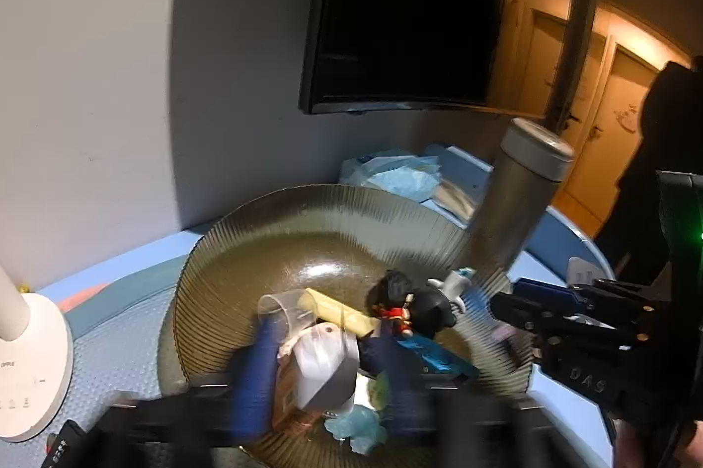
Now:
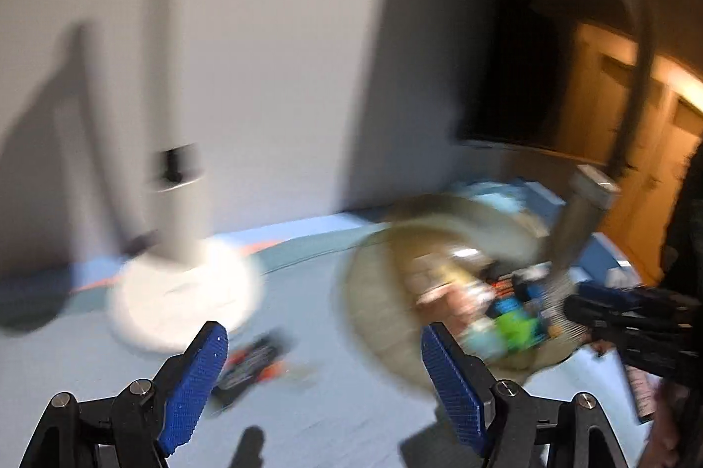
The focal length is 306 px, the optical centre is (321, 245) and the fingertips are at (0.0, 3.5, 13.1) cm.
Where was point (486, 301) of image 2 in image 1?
[371, 345]
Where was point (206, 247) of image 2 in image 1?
[30, 309]
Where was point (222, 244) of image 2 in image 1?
[46, 301]
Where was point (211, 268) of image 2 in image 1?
[30, 336]
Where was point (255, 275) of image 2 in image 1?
[70, 339]
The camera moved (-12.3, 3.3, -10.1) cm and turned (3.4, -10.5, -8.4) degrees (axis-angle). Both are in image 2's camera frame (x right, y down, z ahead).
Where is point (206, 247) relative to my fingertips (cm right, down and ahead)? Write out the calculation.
Match in image 1: (30, 309)
Lens distortion: too large to triangulate
Depth by eye ≈ 32.0 cm
Right of the camera ≈ -12.6 cm
Down from the camera ≈ 0.3 cm
From the fingertips = (right, down, depth) − fingertips = (-12.6, 0.3, 32.0) − (0.0, 3.5, 13.1) = (-12.6, -3.2, 18.9) cm
Between the fingers? no
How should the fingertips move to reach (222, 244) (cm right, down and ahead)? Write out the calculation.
Match in image 1: (46, 301)
Lens distortion: too large to triangulate
Depth by eye ≈ 34.8 cm
Right of the camera ≈ -11.7 cm
Down from the camera ≈ -0.1 cm
From the fingertips = (right, down, depth) − fingertips = (-11.7, -0.1, 34.8) − (0.0, 3.5, 13.1) = (-11.7, -3.6, 21.7) cm
Between the fingers? no
